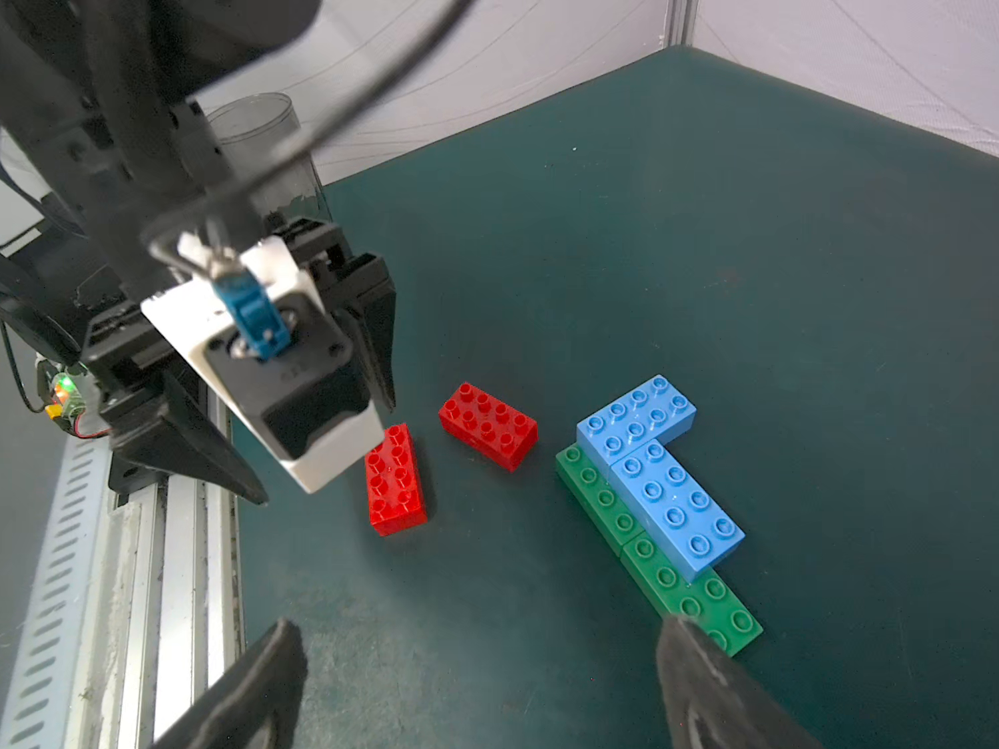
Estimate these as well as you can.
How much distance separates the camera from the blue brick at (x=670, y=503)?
It's 10 in away.

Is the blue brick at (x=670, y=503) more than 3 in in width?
no

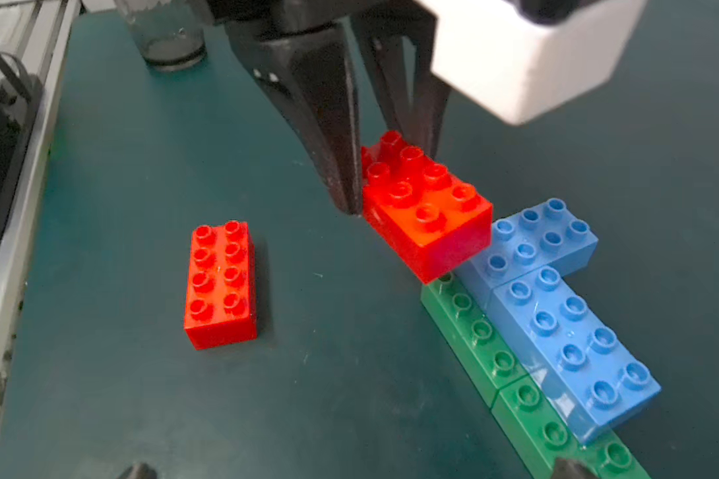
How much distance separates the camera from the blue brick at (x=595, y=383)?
It's 7 in away.

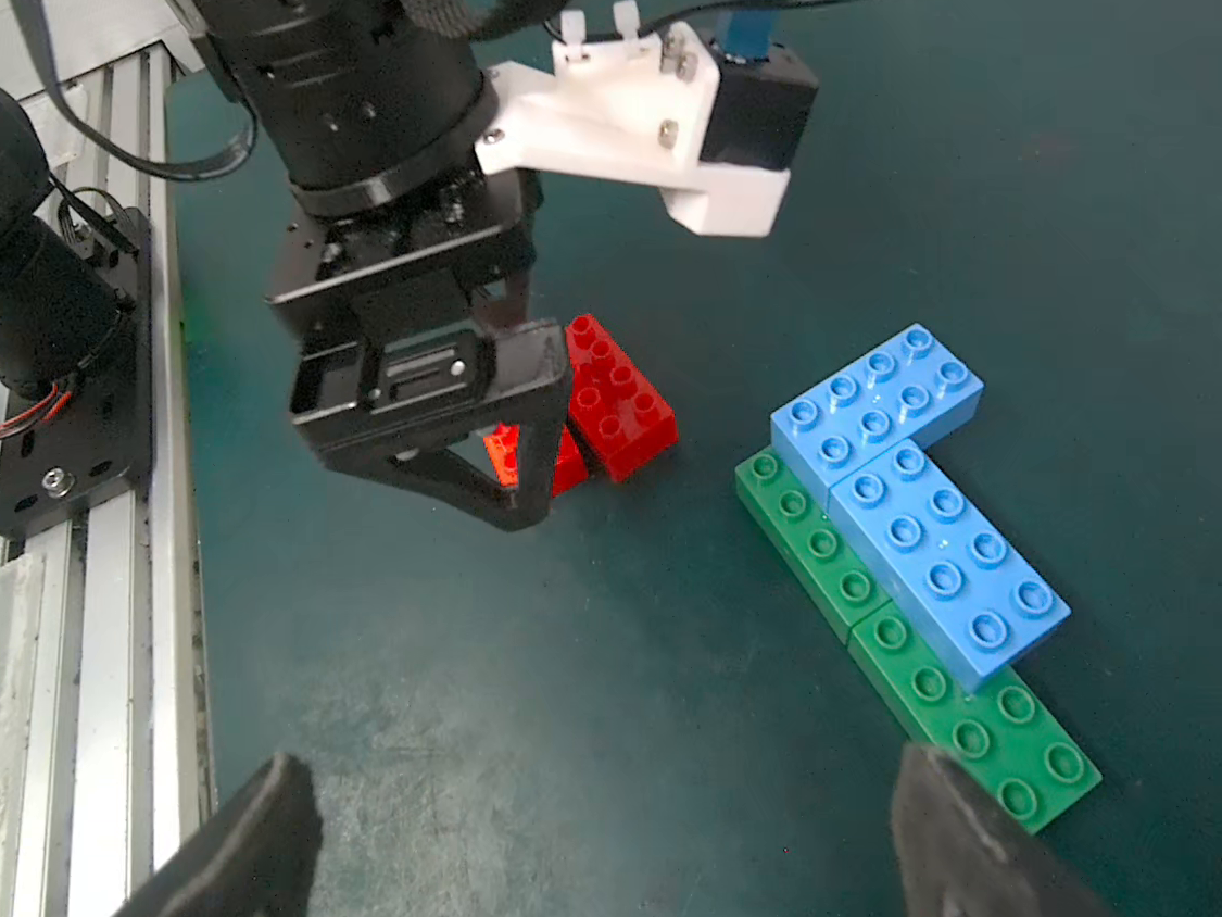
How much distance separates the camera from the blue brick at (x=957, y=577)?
It's 9 in away.

